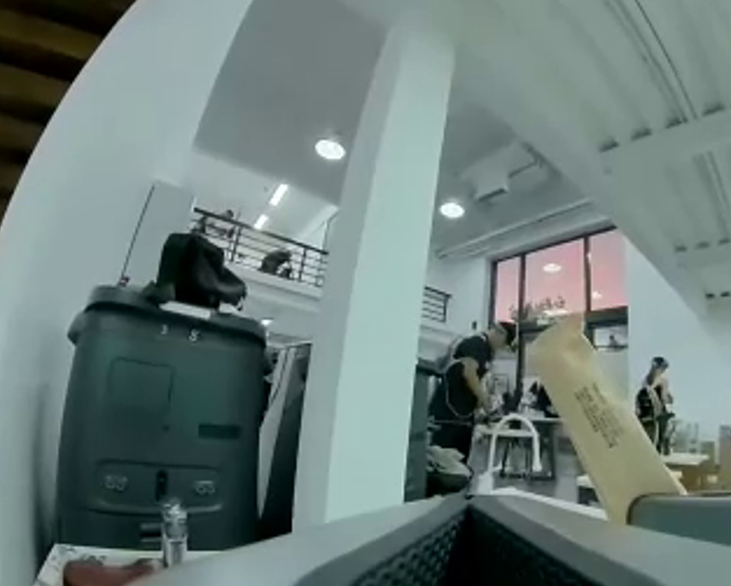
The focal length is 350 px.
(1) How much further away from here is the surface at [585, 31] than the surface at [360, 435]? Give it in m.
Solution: approximately 0.52 meters
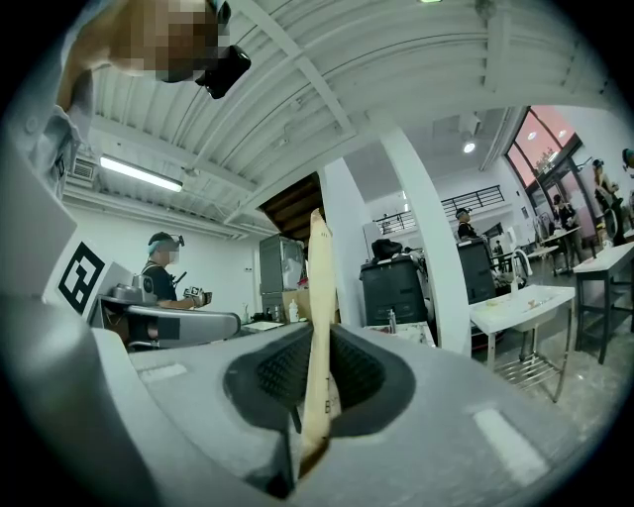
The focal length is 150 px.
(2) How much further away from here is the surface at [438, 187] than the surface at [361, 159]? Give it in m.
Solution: approximately 0.87 meters
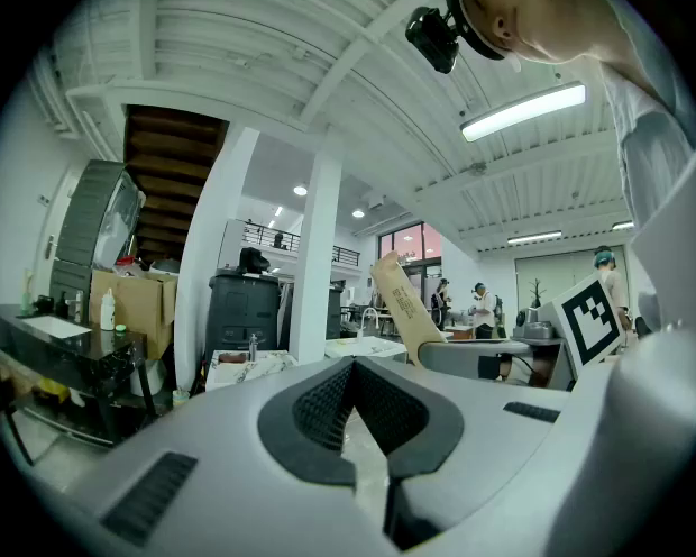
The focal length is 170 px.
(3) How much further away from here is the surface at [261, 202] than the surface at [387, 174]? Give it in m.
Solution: approximately 4.01 meters
